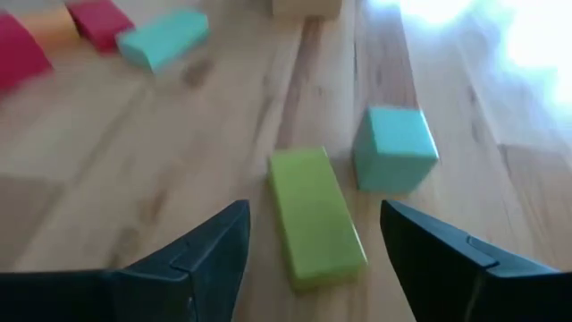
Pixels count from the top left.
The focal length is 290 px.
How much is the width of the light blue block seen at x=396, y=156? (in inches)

1.6

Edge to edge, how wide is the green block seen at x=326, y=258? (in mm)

28

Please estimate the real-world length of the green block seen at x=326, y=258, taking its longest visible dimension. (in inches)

2.4

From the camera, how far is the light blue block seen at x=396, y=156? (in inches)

5.1

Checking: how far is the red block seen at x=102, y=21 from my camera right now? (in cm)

20.7

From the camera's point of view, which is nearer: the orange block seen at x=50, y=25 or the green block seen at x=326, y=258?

green block

